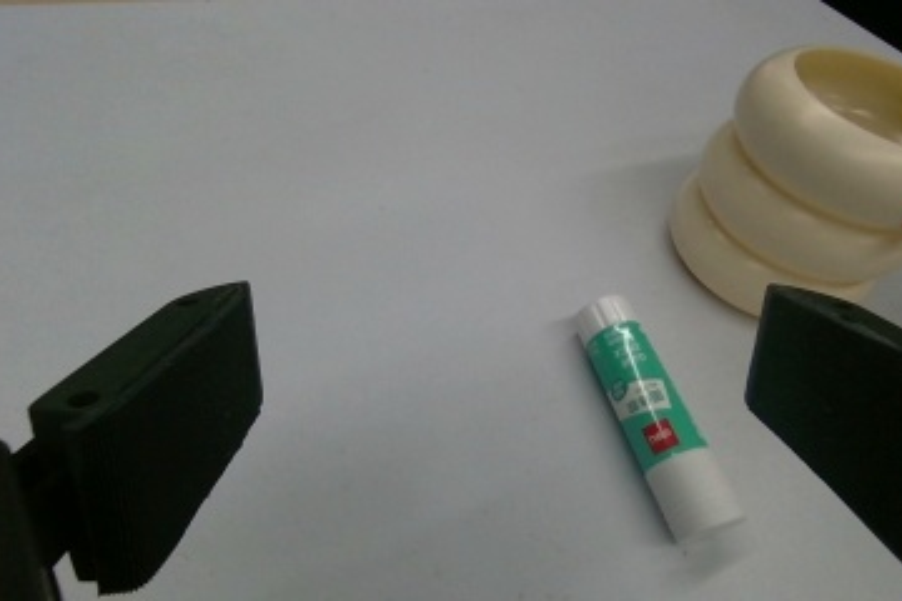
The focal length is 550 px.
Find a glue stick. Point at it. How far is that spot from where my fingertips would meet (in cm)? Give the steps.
Where the fingertips would meet: pixel (517, 310), depth: about 11.2 cm
Glue stick: pixel (657, 416), depth: about 20.2 cm
Ahead = object depth - fingertip depth = 20.2 - 11.2 = 9.0 cm
Right of the fingertips: about 6.0 cm
Down from the fingertips: about 4.1 cm
Distance = sqrt(ahead^2 + right^2 + down^2) = sqrt(9.0^2 + 6.0^2 + 4.1^2) = 11.6 cm
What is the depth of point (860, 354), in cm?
7.7
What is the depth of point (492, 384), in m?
0.225
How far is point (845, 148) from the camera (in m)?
0.201
